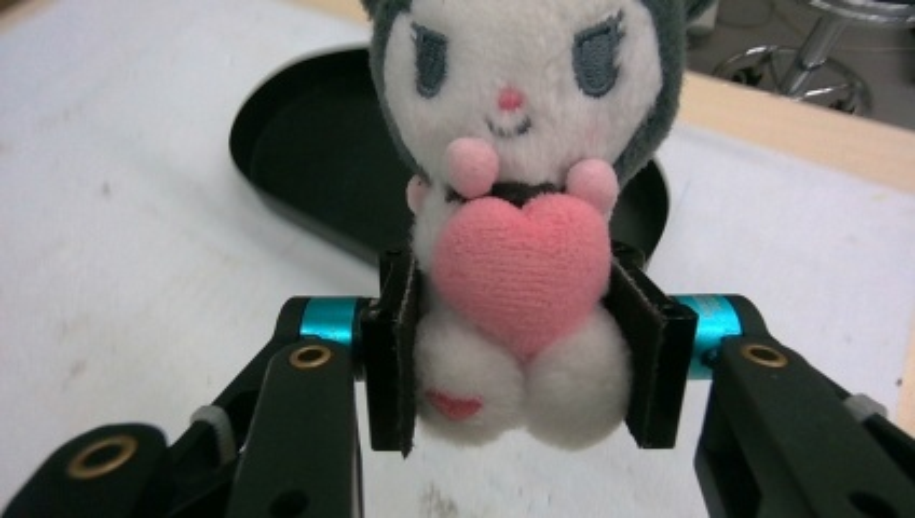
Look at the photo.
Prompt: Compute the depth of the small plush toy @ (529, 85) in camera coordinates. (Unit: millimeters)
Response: Estimated at 74 millimeters.

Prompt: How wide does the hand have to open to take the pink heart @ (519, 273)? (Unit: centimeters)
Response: About 2.9 centimeters across.

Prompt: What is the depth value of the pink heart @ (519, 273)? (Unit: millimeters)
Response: Approximately 74 millimeters.

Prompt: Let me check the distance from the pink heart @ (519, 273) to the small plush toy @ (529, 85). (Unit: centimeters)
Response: My estimate is 3.0 centimeters.

